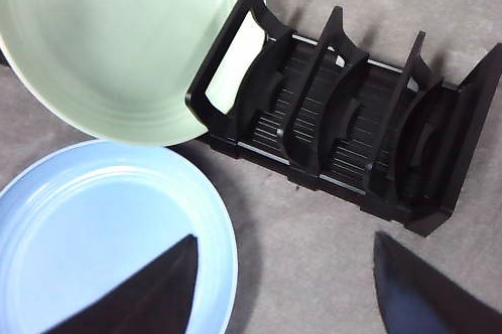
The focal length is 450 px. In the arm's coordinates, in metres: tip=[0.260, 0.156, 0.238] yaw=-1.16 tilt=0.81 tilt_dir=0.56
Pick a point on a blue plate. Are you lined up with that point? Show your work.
Blue plate: pixel (83, 252)
Where the gripper would land if lowered straight down: (330, 309)
Error right in the image ≈ -0.183 m
Error up in the image ≈ 0.040 m
Image right, in the arm's axes = (cos(yaw), sin(yaw)) = (cos(-1.16), sin(-1.16)) = (0.399, -0.917)
Image up, in the arm's axes = (-sin(yaw), cos(yaw)) = (0.917, 0.399)
Move = error right × image right + error up × image up = -0.183 × (0.399, -0.917) + 0.040 × (0.917, 0.399) = (-0.036, 0.184) m
New position = tip + move = (0.260, 0.156) + (-0.036, 0.184) = (0.224, 0.340) m
Length of the move = √((-0.036)² + 0.184²) = 0.187 m
Lined up (within 0.02 m)? 0.187 ≥ 0.02, so no
